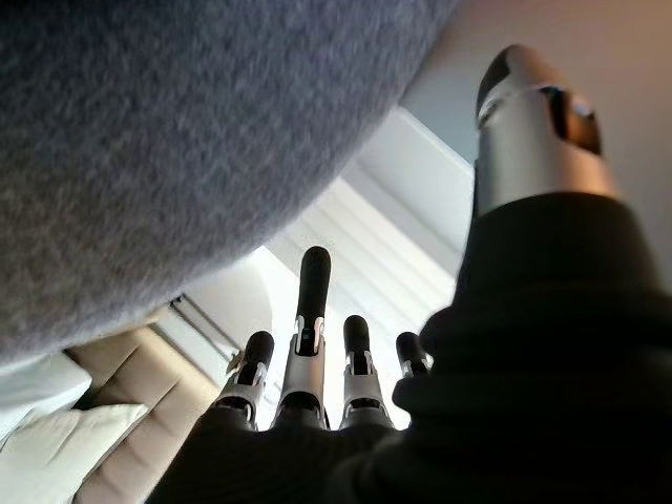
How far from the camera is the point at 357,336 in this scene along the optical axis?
0.13 metres
